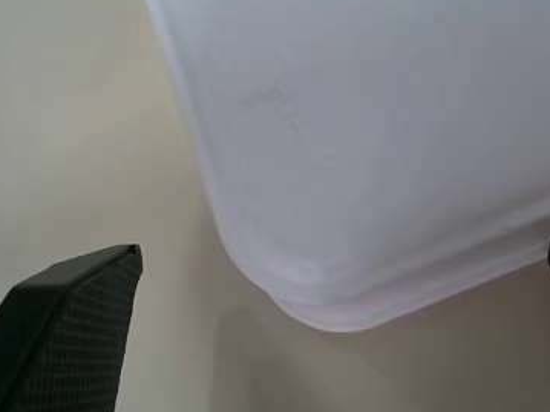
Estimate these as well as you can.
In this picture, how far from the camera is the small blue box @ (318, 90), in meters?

Not in view

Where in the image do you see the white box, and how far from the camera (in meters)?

(435, 40), 0.097m

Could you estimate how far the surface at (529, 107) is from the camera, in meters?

Approx. 0.088m

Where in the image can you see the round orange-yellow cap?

No round orange-yellow cap visible

